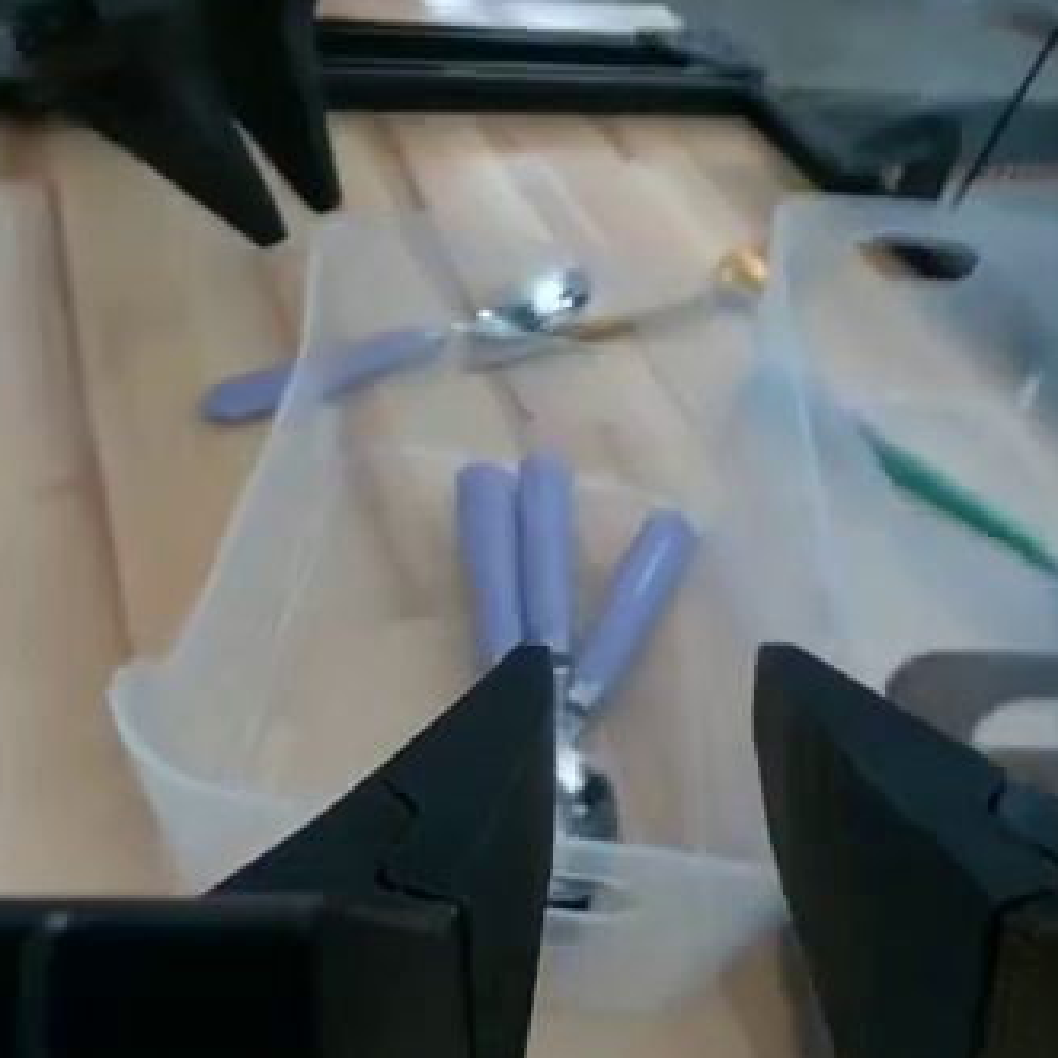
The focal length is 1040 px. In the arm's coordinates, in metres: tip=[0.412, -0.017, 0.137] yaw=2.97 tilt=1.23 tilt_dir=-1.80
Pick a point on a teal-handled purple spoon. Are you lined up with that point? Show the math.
Teal-handled purple spoon: at (998, 516)
Going straight down, the gripper lands: below the image
Gap right in the image ≈ 0.171 m
Gap up in the image ≈ 0.213 m
Image right, in the arm's axes = (cos(yaw), sin(yaw)) = (cos(2.97), sin(2.97)) = (-0.985, 0.171)
Image up, in the arm's axes = (-sin(yaw), cos(yaw)) = (-0.171, -0.985)
Move = gap right · image right + gap up · image up = 0.171 · (-0.985, 0.171) + 0.213 · (-0.171, -0.985) = (-0.205, -0.181) m
New position = tip + move = (0.412, -0.017) + (-0.205, -0.181) = (0.207, -0.198) m
Distance to move = √((-0.205)² + (-0.181)²) = 0.273 m
Lined up (within 0.02 m)? 0.273 ≥ 0.02, so no
